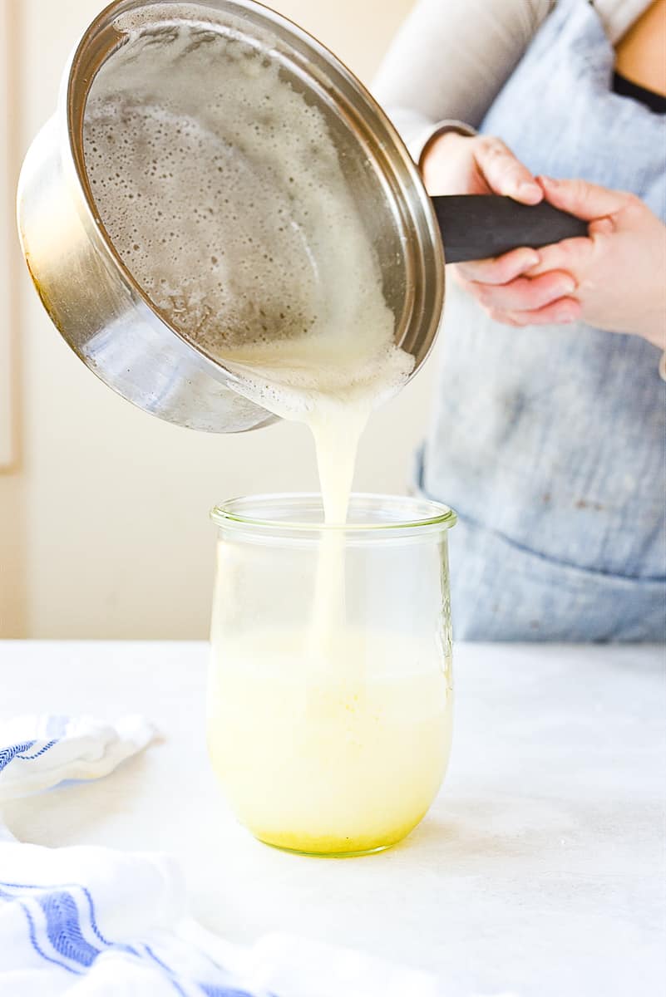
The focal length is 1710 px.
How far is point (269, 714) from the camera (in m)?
0.703
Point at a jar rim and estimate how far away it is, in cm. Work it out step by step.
Pixel: (358, 503)
Edge pixels: (210, 513), (456, 515)
Apparent size = sqrt((456 - 210)**2 + (515 - 513)**2) = 246 px
Real size ~ 10.8 cm
Depth = focal length * real size / apparent size = 1710 * 10.8 / 246 = 75.1 cm
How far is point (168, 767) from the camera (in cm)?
81.1
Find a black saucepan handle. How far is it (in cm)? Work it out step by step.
Pixel: (499, 226)
Edge pixels: (441, 226), (586, 224)
Apparent size = sqrt((586 - 441)**2 + (226 - 224)**2) = 145 px
Real size ~ 7.1 cm
Depth = focal length * real size / apparent size = 1710 * 7.1 / 145 = 83.7 cm
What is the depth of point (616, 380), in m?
1.097
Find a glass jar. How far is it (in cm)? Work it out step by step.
Pixel: (330, 668)
Edge pixels: (318, 498), (327, 853)
Apparent size = sqrt((327 - 318)**2 + (853 - 498)**2) = 355 px
Real size ~ 14.8 cm
Depth = focal length * real size / apparent size = 1710 * 14.8 / 355 = 71.3 cm
